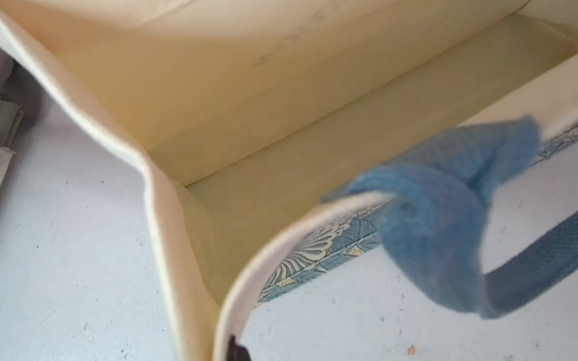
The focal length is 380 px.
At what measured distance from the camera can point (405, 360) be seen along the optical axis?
300 millimetres

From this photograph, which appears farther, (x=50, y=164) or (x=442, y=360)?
(x=50, y=164)

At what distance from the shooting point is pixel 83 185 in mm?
322

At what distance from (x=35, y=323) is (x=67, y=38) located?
0.298 metres

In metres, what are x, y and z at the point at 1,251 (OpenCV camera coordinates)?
(-0.265, 0.062, 0.308)

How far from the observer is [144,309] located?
0.991 ft

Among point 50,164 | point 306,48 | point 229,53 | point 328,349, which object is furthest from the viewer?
point 50,164

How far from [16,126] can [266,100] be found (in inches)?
10.33

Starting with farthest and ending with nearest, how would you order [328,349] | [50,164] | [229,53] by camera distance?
[50,164] → [328,349] → [229,53]

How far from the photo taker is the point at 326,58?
20.4 centimetres

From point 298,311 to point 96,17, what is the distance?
0.258 meters

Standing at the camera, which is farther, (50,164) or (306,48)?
(50,164)

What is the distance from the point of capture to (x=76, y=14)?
3.57 inches

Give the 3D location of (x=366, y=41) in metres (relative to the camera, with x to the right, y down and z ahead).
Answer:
(0.040, -0.071, 0.211)

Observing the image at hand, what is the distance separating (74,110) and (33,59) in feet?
0.052

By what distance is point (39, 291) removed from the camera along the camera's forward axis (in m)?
0.302

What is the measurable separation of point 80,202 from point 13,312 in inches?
4.12

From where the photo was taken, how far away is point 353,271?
312mm

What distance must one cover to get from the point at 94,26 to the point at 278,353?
26.3 cm

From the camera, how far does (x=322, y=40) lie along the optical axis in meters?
0.181

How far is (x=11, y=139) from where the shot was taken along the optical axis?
31.0cm

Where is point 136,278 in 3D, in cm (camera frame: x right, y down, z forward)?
(-13.1, 7.8, 30.7)

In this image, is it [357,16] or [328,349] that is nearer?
[357,16]
